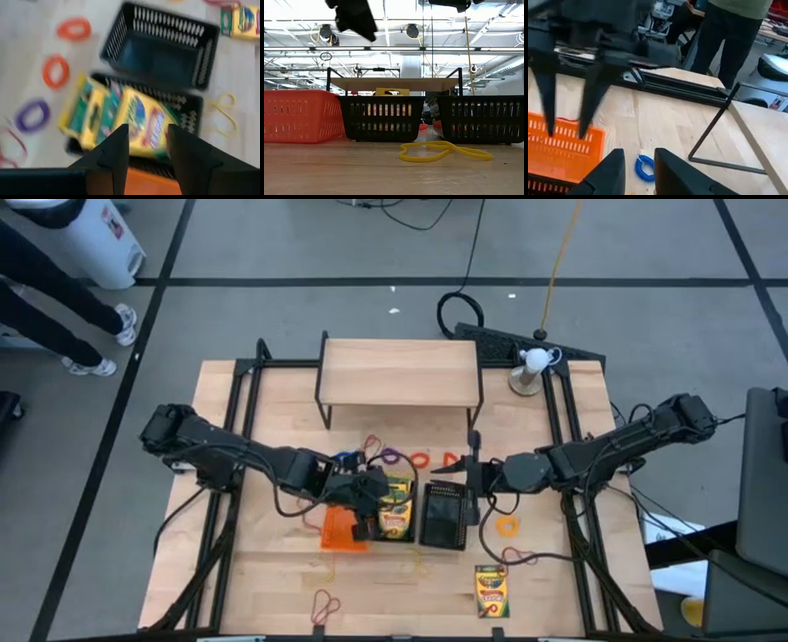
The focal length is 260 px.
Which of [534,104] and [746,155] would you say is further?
[746,155]

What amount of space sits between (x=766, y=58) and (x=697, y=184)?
247.9 cm

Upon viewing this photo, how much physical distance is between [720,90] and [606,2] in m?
0.661

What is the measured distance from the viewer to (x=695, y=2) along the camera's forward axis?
86.35 inches

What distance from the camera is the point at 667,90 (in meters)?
0.691

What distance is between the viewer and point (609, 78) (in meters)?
0.219

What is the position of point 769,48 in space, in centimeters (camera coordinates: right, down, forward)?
(127.8, -57.3, 330.2)

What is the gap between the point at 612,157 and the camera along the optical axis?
90 millimetres

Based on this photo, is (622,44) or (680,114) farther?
(680,114)

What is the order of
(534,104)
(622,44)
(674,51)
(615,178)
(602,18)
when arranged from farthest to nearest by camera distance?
(534,104)
(674,51)
(622,44)
(602,18)
(615,178)

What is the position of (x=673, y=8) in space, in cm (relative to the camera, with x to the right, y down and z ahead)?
(11.3, -72.3, 218.1)

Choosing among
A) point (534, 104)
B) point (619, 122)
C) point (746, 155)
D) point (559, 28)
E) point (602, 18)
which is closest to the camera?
point (602, 18)

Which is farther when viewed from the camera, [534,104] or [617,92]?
[617,92]

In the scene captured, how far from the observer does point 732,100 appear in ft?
1.486

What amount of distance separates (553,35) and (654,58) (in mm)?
87

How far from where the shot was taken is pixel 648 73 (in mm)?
725

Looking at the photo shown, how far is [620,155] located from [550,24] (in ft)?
0.472

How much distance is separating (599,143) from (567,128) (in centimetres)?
5.8

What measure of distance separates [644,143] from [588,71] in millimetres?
296

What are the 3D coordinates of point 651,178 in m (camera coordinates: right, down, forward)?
(-0.012, 0.138, 0.430)

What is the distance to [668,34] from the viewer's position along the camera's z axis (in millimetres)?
2368

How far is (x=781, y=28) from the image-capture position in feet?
8.876

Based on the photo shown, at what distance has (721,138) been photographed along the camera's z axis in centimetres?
62.5
